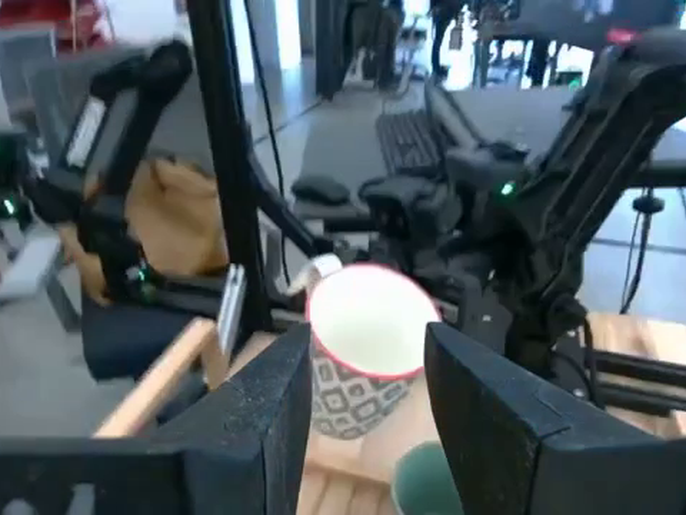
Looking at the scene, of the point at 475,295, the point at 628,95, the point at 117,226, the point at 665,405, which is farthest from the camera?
the point at 117,226

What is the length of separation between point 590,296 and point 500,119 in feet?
3.527

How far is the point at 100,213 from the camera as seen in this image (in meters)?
0.638

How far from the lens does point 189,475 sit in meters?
0.034

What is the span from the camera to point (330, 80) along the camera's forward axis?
3.621 metres

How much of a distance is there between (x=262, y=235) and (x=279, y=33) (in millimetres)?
3776

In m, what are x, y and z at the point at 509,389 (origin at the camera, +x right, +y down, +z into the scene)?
(0.026, 0.020, 0.072)

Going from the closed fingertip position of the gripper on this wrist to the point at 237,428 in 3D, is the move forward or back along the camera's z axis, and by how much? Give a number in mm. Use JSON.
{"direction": "back", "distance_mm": 50}

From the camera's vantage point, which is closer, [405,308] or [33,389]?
[405,308]

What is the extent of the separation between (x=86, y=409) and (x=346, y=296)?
5.037ft

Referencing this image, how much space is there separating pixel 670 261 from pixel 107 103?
8.465 feet

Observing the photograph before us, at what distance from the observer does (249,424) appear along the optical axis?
0.198 feet

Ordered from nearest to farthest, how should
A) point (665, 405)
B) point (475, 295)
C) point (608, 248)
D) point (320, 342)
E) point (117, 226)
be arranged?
point (320, 342) → point (475, 295) → point (665, 405) → point (117, 226) → point (608, 248)

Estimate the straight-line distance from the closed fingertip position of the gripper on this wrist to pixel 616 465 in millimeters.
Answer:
65

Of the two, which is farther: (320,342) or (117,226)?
(117,226)

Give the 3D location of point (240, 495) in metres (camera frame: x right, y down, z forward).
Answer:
(-0.011, 0.025, 0.047)

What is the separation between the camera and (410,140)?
130.9 centimetres

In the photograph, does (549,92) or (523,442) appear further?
(549,92)

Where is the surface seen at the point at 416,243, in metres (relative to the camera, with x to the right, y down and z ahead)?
(0.059, -0.011, 0.374)

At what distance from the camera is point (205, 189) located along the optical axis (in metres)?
1.230

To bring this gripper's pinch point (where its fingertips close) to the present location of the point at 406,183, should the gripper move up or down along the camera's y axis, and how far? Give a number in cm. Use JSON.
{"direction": "up", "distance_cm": 7.9}

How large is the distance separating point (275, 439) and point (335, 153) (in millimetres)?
1247

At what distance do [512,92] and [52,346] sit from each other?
185.8 cm

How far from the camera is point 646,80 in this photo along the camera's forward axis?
35.1 centimetres

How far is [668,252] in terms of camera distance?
239.2cm

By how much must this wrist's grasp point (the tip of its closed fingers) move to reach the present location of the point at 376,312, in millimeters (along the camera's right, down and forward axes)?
(14, 15, 184)

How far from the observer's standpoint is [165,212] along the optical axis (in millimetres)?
1202
